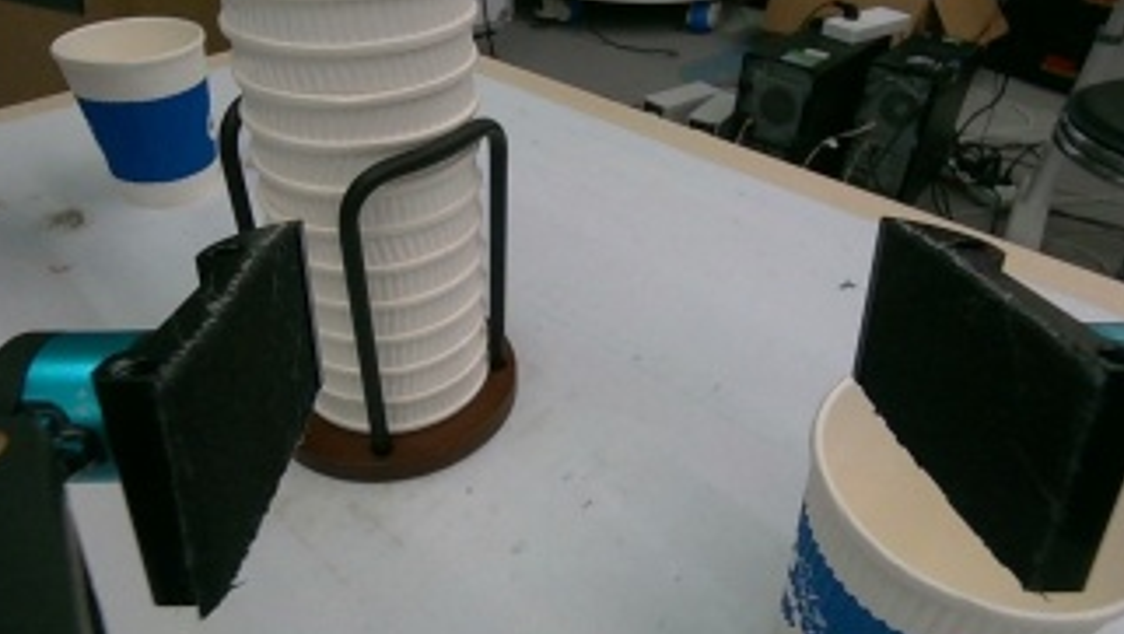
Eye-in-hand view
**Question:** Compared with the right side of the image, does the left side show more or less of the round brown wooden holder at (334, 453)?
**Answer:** more

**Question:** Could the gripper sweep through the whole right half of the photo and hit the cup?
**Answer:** no

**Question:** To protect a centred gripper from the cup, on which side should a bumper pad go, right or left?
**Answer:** left

